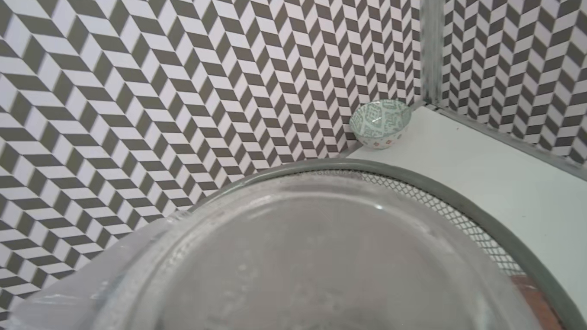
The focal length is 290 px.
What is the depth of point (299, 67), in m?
0.438
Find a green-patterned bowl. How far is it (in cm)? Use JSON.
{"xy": [381, 124], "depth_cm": 52.8}
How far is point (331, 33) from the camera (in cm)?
43.6
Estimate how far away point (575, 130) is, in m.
0.424
